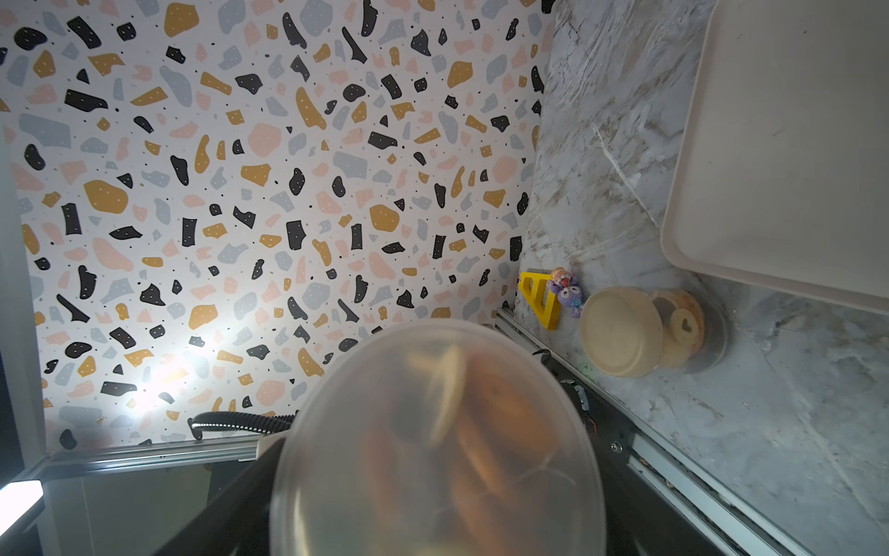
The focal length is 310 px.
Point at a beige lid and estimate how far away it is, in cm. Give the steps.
Pixel: (622, 329)
Opposite edges: (580, 331), (663, 331)
Apparent size = 663 - 580 = 83 px
Actual size ≈ 7.7 cm
Distance = focal length * actual size / apparent size = 310 * 7.7 / 83 = 28.8 cm
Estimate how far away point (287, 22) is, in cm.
56.3
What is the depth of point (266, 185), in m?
0.616
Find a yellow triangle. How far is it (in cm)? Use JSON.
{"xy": [532, 281], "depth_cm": 62.8}
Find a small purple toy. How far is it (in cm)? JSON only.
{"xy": [563, 284], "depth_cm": 50.0}
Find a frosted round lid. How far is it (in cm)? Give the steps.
Pixel: (399, 489)
Opposite edges: (287, 437), (588, 437)
Apparent size = 588 - 287 = 301 px
Actual size ≈ 8.0 cm
Distance = focal length * actual size / apparent size = 310 * 8.0 / 301 = 8.2 cm
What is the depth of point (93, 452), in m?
0.616
